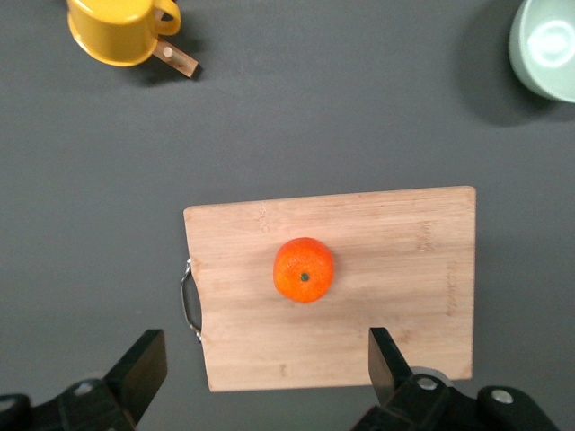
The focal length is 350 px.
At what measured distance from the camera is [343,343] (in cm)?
42.4

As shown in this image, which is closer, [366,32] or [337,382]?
[366,32]

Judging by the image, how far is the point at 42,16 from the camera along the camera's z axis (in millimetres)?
378

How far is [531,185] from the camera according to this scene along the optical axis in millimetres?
394

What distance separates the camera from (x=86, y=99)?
39.2 cm

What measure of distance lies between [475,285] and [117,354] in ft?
1.509

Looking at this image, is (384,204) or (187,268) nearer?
(384,204)

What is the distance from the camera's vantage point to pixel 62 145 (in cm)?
40.3

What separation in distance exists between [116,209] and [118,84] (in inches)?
5.63

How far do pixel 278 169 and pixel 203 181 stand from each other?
3.52 inches

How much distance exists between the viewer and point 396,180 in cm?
39.9

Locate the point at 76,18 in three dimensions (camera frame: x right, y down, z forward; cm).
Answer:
(-17.7, -16.7, 28.7)

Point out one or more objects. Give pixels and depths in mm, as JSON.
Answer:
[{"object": "orange", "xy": [305, 269], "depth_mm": 352}, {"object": "wooden cutting board", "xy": [376, 297], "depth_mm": 411}]

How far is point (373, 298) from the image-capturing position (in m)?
0.412

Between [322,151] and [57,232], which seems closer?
[322,151]

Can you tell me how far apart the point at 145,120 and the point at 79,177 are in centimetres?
10.6

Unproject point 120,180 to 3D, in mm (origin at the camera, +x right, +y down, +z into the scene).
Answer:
(-200, -45, 408)

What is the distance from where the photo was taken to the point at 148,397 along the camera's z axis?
0.437 feet
